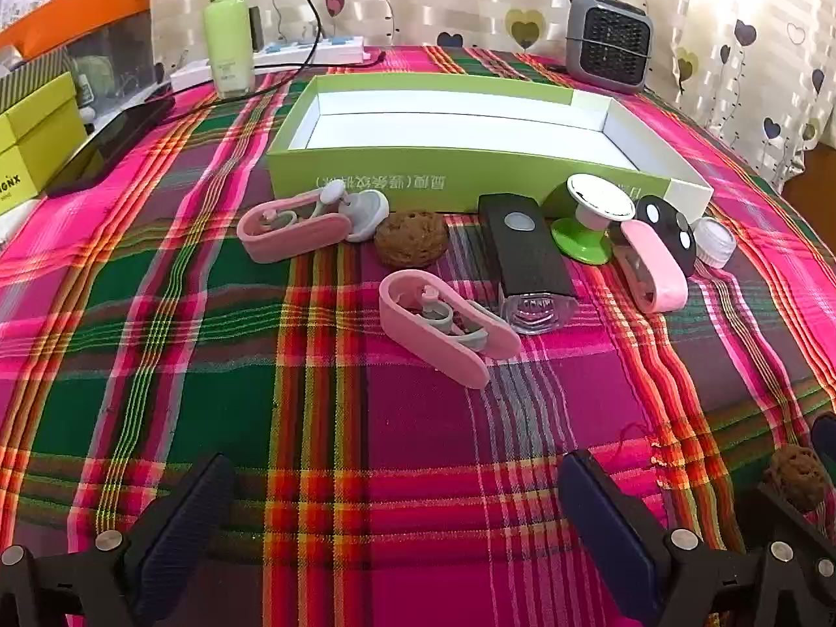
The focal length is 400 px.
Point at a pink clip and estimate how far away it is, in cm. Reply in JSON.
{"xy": [419, 306], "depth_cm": 14.0}
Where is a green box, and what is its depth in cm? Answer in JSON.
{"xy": [397, 124], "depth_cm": 26.0}
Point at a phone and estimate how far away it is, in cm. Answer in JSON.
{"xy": [93, 161], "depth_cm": 24.9}
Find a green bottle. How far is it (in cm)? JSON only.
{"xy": [227, 23], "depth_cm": 27.4}
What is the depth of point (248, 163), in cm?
22.9
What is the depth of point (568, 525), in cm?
10.1
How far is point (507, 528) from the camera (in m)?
0.10
